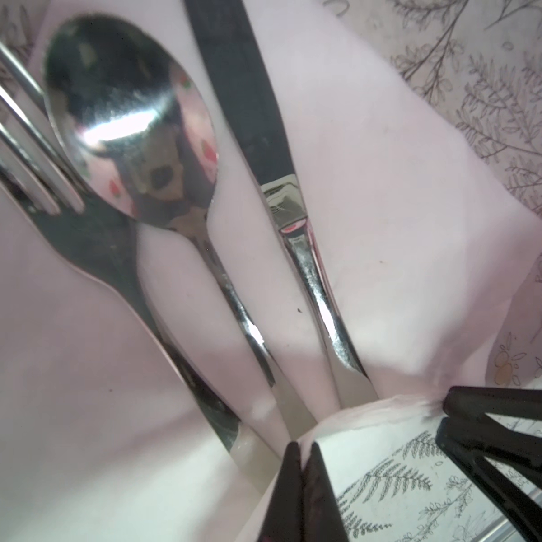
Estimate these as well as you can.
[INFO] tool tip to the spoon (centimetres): 10.5
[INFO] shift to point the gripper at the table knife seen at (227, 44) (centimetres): 2.0 left, 10.6 up
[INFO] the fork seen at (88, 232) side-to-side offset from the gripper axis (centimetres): 5.8 left
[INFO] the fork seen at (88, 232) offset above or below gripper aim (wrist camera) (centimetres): 6.3 up
